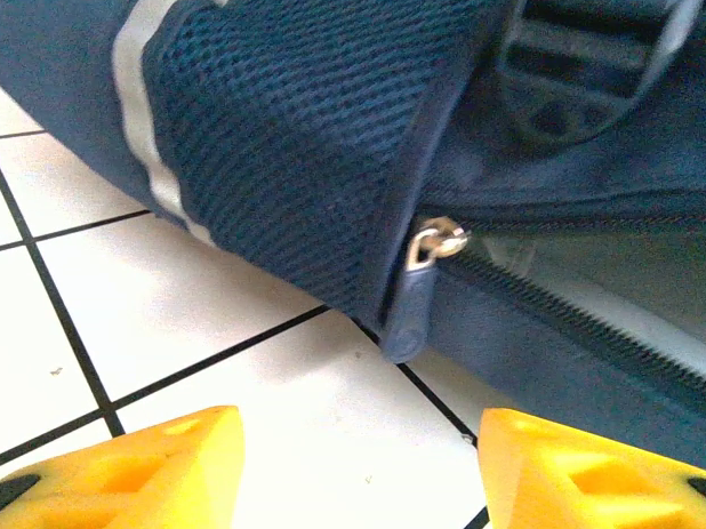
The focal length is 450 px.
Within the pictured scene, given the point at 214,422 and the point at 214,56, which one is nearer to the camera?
the point at 214,422

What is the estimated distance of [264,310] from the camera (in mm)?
195

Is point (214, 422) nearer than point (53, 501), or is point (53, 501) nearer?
point (53, 501)

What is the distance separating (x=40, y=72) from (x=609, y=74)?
158 millimetres

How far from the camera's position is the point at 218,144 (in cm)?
11.7

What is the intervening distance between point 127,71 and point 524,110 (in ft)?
0.327

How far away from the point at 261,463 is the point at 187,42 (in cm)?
12.4

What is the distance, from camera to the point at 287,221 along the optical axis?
12.2 cm

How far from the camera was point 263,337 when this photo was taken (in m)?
0.185

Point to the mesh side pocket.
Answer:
(287,139)

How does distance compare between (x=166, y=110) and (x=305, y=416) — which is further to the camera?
(x=305, y=416)

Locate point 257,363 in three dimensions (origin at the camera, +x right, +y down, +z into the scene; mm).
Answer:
(-37, 38, 173)

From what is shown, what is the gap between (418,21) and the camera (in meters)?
0.105

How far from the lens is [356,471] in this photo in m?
0.148

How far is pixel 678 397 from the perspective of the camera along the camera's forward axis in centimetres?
10.3

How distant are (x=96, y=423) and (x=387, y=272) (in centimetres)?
10.9

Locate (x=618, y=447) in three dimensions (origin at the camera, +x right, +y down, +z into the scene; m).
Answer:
(0.043, 0.029, 0.072)

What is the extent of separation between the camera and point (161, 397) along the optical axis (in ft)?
0.513
